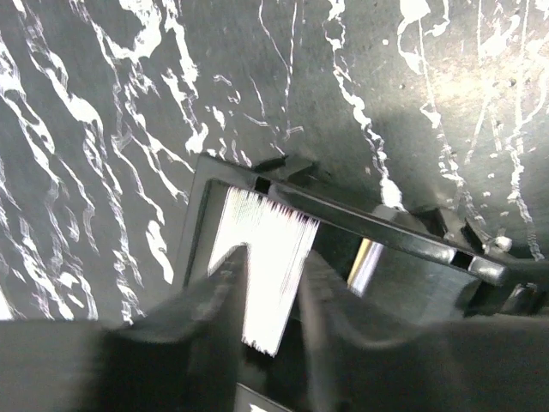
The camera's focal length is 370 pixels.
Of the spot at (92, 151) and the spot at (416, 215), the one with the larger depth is the spot at (92, 151).
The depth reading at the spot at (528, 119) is 194mm.
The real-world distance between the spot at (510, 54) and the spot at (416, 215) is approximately 98mm.
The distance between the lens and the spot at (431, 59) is 204mm.
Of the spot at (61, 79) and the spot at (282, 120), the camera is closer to the spot at (282, 120).
